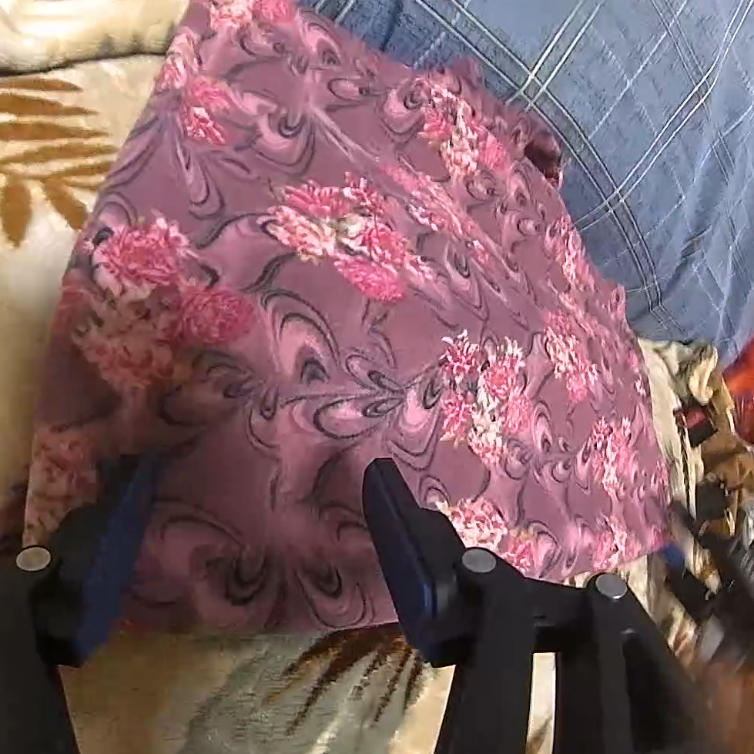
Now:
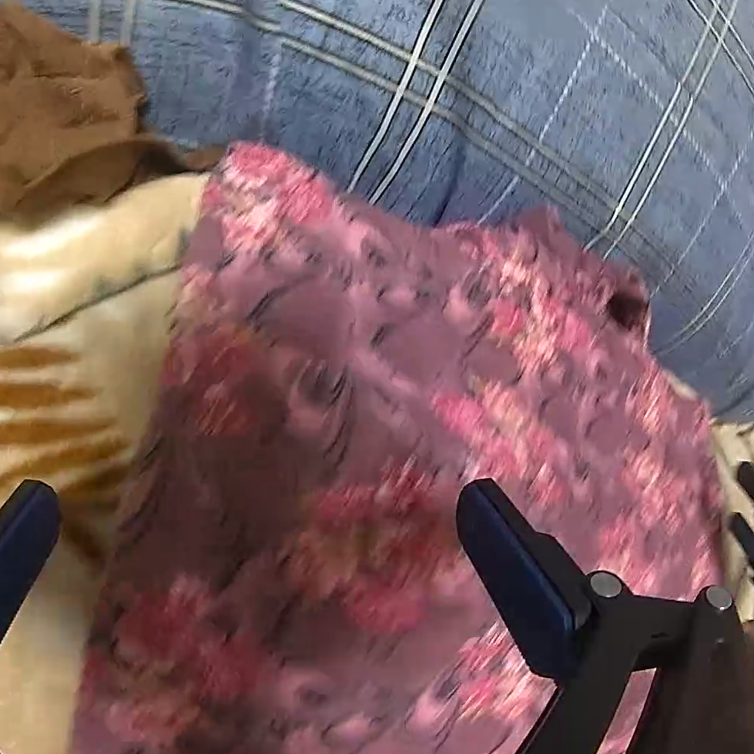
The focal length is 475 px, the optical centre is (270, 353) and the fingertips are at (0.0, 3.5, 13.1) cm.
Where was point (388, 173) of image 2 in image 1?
[339, 13]
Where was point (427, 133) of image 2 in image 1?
out of view
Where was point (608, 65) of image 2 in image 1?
out of view
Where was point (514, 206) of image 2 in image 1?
[441, 57]
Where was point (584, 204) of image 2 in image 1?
[502, 65]
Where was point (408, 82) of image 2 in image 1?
out of view
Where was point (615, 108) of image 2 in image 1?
out of view
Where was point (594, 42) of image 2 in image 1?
out of view
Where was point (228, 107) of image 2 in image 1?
out of view
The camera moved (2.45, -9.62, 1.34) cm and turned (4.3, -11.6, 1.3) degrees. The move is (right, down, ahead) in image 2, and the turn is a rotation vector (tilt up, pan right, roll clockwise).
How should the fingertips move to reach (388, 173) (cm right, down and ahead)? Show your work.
In image 1: (339, 13)
Lens distortion: too large to triangulate
Estimated depth ~ 21.3 cm
Right of the camera ~ 5.7 cm
Down from the camera ~ -8.7 cm
From the fingertips = (right, down, depth) - fingertips = (5.7, -8.7, 21.3) - (0.0, 3.5, 13.1) = (5.7, -12.2, 8.2) cm
Between the fingers? no
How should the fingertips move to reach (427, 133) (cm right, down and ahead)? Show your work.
In image 1: out of view, so can't triangulate
Estimated depth ~ 19.7 cm
Right of the camera ~ 7.4 cm
Down from the camera ~ -10.3 cm
From the fingertips = (right, down, depth) - fingertips = (7.4, -10.3, 19.7) - (0.0, 3.5, 13.1) = (7.4, -13.8, 6.6) cm
Between the fingers? no
